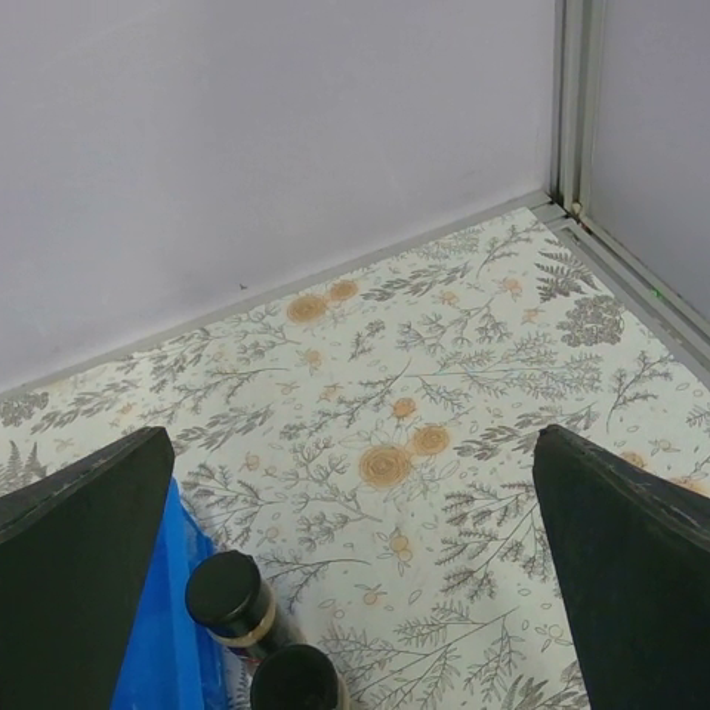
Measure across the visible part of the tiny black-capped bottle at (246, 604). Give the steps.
True size ≈ 3.6 cm
Endpoints: (208, 629), (270, 589)
Size in the image = √((270 - 208)² + (629 - 589)²) = 74 px
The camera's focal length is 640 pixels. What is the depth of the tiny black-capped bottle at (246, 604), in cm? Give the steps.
Distance from the camera = focal length × true size / size in the image = 640 × 3.6 / 74 = 31.1 cm
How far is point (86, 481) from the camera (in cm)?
10.6
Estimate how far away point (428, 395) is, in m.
0.525
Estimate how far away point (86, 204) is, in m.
0.557
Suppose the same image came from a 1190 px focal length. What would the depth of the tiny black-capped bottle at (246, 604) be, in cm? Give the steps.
Distance from the camera = focal length × true size / size in the image = 1190 × 3.6 / 74 = 57.9 cm
